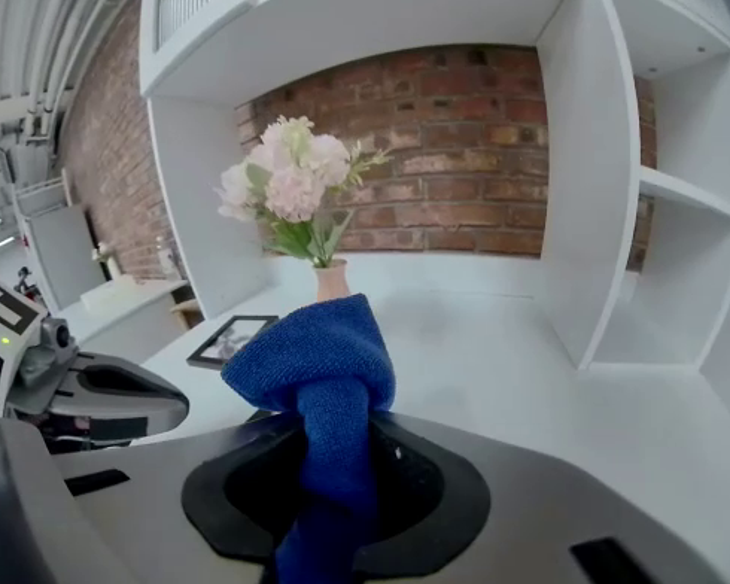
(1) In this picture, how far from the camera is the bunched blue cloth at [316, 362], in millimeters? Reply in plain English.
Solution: The camera sees the bunched blue cloth at [316, 362] at a depth of 87 mm.
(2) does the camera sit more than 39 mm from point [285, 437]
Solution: yep
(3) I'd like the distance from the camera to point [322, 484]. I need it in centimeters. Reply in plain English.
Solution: Looking through the camera, point [322, 484] is about 6.8 cm away.
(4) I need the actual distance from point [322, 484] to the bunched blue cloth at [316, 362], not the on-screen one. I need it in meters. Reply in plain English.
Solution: The 3D distance between point [322, 484] and the bunched blue cloth at [316, 362] comes to 0.049 m.
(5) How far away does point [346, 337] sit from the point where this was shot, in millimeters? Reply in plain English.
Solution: The estimated depth of point [346, 337] from the camera is 95 mm.
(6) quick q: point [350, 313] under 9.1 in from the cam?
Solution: yep
